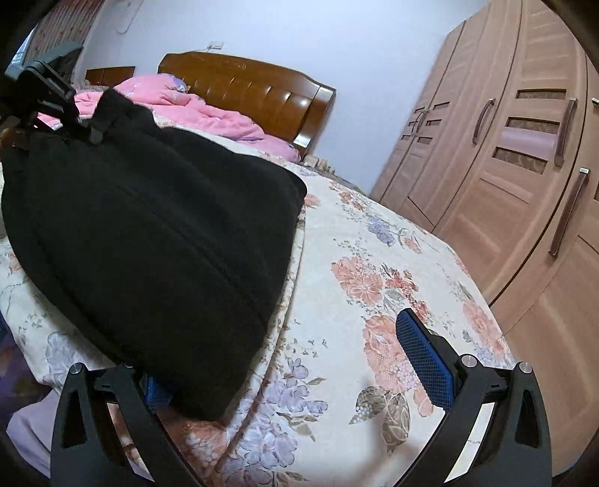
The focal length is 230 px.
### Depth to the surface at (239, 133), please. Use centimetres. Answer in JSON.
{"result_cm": 116.1}

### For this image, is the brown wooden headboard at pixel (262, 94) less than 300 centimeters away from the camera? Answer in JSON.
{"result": true}

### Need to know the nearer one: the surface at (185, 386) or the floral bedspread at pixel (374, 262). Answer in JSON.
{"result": "surface at (185, 386)"}

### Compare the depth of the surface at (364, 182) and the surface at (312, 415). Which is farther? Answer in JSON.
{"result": "surface at (364, 182)"}

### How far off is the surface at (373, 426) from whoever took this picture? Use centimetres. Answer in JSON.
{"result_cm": 10.4}

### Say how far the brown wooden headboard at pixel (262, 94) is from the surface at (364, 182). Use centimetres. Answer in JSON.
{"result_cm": 111.8}

